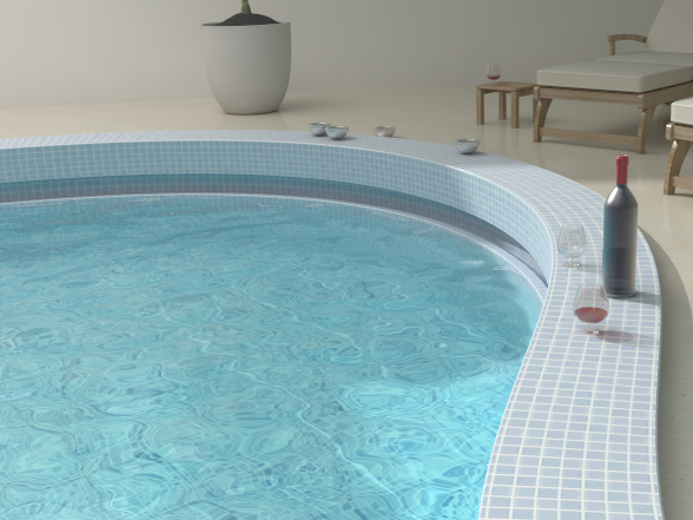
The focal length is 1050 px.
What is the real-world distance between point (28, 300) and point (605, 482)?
3.10 m

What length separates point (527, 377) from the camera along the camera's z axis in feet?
8.59

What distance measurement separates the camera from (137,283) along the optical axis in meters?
4.70

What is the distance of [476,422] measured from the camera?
3.16m

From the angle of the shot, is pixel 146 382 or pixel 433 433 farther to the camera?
pixel 146 382

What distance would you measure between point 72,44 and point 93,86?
1.19ft

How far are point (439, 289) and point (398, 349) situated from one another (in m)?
0.70

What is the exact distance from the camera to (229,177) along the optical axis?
252 inches

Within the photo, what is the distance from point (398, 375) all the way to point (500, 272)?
121cm

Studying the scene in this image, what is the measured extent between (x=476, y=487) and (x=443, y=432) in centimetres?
35

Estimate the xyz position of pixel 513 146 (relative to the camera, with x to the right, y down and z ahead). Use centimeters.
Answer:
(98, -66, 607)

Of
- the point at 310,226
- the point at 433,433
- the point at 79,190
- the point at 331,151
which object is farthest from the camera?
the point at 79,190

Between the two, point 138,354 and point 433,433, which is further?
point 138,354

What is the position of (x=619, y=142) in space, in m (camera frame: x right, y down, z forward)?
(1.54, -0.66, 5.79)

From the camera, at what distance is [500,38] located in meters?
8.89

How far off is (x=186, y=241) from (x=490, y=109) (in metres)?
3.01

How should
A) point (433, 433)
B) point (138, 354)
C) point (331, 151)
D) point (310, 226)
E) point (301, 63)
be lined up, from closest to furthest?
point (433, 433) → point (138, 354) → point (310, 226) → point (331, 151) → point (301, 63)

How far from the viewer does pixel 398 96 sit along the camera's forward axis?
836cm

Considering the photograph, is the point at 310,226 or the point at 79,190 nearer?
the point at 310,226

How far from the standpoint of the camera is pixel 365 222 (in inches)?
219

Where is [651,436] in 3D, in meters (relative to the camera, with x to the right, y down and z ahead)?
(0.67, 0.39, 2.27)

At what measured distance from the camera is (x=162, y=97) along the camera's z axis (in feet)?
28.4

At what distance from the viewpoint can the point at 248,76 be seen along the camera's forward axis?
750cm
